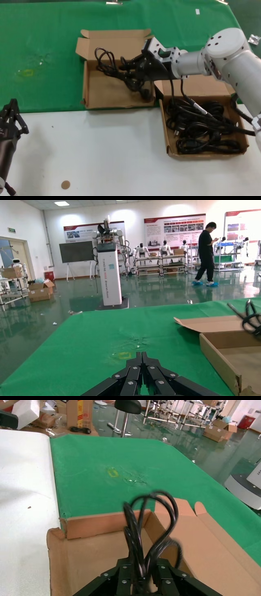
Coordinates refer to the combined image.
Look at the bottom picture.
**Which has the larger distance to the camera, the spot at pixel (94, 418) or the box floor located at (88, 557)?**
The spot at pixel (94, 418) is the farther one.

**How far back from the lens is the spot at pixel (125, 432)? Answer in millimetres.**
I'd say 3365 millimetres.

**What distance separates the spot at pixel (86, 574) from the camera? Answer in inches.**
Estimated at 10.4 inches.

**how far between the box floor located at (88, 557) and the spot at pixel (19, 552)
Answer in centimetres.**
Around 11.7 centimetres, point to point.

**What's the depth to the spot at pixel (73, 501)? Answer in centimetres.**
Somewhere near 38.7 centimetres.

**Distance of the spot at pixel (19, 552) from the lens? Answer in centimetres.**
Somewhere near 27.3 centimetres.

